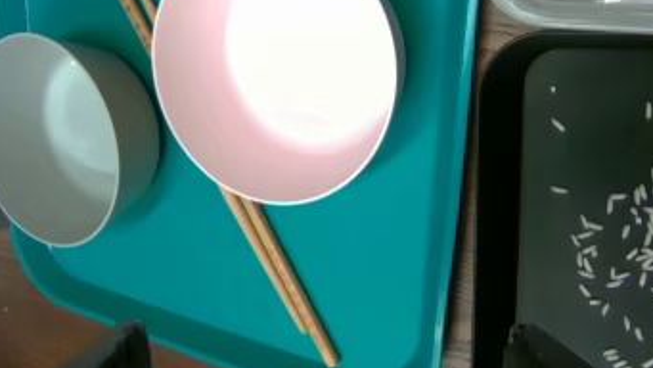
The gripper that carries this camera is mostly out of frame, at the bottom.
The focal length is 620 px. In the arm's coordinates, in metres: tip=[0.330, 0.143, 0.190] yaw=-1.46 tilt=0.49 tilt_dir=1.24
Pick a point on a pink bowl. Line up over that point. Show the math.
Pink bowl: pixel (276, 54)
Going straight down, the gripper lands at: (523, 119)
Gap right in the image: about -0.117 m
Gap up in the image: about 0.022 m
Image right, in the arm's axes = (cos(yaw), sin(yaw)) = (cos(-1.46), sin(-1.46)) = (0.111, -0.994)
Image up, in the arm's axes = (-sin(yaw), cos(yaw)) = (0.994, 0.111)
Move = gap right * image right + gap up * image up = -0.117 * (0.111, -0.994) + 0.022 * (0.994, 0.111) = (0.009, 0.119) m
Target = tip + move = (0.330, 0.143) + (0.009, 0.119) = (0.339, 0.262) m
Length of the move = sqrt(0.009^2 + 0.119^2) = 0.119 m
Lined up before moving (within 0.02 m)? 0.119 >= 0.02, so no
